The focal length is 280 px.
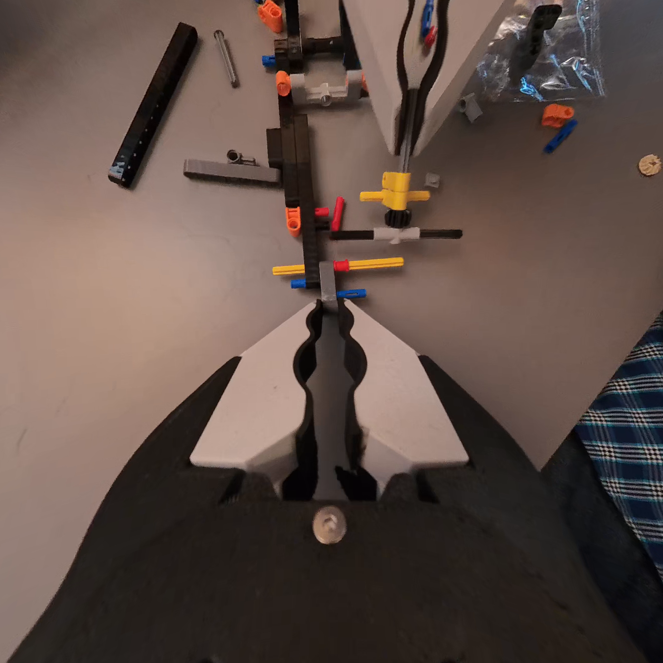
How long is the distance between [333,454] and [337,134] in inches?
7.48

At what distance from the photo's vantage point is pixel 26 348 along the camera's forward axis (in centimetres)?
15.1

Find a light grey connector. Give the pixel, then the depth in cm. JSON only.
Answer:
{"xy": [396, 235], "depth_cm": 14.7}

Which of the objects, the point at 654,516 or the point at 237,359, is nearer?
the point at 237,359

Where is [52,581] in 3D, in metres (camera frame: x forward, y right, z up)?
(0.144, -0.145, -0.130)

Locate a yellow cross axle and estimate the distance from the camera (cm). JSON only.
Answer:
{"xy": [373, 263], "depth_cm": 15.6}

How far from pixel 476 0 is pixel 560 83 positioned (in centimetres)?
14.5

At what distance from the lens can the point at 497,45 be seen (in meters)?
0.177

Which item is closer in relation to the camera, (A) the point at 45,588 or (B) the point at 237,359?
(B) the point at 237,359

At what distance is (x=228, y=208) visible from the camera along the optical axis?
0.163 meters

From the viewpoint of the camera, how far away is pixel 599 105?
18.1 cm

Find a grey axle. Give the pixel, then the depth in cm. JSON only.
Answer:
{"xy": [227, 58], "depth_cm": 16.3}

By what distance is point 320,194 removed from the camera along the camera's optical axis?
0.547 feet

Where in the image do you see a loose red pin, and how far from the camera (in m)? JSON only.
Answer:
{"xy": [337, 213], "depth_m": 0.160}

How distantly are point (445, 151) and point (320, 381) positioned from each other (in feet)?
0.528

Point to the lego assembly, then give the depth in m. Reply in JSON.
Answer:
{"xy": [309, 229], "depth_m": 0.153}

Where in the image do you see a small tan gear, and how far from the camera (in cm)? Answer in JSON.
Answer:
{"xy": [650, 165], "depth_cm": 17.7}

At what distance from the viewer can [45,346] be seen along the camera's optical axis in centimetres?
15.1

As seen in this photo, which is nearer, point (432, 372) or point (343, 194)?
point (432, 372)

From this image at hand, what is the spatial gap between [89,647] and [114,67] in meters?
0.253

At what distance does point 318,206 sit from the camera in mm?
166

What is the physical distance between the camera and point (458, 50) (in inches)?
3.79

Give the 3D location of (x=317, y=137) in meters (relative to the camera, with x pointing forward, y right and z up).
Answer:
(0.169, -0.008, 0.117)
